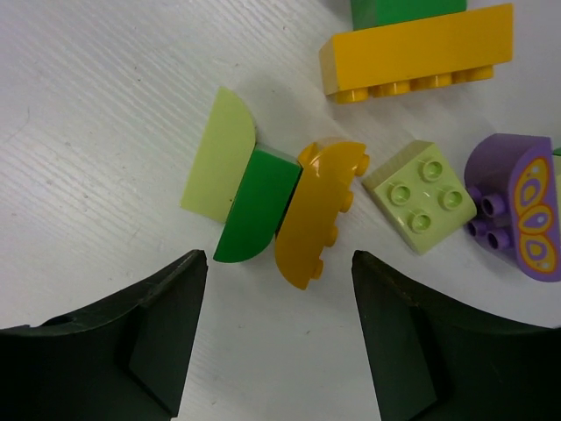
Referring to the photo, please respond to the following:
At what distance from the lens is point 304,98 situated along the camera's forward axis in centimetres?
15.1

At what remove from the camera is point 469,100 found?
0.503 feet

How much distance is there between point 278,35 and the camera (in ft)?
0.47

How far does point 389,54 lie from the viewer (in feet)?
0.39

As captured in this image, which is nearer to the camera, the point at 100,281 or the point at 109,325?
the point at 109,325

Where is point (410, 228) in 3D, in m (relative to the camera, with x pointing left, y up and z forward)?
(-0.057, -0.008, 0.147)

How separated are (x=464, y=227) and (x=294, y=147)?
3.68 inches

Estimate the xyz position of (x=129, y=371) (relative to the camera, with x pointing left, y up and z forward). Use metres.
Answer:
(0.033, -0.036, 0.076)

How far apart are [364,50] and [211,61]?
6.5cm

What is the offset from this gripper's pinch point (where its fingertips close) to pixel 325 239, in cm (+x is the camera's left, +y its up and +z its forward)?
(-1.9, 0.9, -1.3)

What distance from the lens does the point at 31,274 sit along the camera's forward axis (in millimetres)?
169

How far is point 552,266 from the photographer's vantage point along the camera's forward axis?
14.2 centimetres

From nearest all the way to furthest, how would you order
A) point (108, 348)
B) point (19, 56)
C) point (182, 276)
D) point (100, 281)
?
point (108, 348)
point (182, 276)
point (19, 56)
point (100, 281)

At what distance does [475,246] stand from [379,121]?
0.267 ft

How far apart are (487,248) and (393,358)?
0.10 m

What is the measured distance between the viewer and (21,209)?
0.16 m

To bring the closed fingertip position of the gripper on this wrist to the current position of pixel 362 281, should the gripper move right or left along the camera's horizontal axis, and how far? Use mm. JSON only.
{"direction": "right", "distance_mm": 32}

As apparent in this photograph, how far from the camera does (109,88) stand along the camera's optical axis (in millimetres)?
147

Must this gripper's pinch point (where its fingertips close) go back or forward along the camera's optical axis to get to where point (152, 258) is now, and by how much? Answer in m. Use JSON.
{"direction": "forward", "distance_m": 0.020}

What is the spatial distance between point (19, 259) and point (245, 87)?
137mm

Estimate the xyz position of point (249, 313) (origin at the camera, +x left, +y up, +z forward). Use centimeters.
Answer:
(1.4, -5.4, 17.8)

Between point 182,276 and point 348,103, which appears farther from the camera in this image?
point 348,103

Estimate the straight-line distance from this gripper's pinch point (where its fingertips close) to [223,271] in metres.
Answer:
0.04

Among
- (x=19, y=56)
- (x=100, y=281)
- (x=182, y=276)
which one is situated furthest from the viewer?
(x=100, y=281)

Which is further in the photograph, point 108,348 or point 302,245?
point 302,245

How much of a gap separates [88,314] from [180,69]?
0.11m

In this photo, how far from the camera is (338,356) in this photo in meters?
0.19
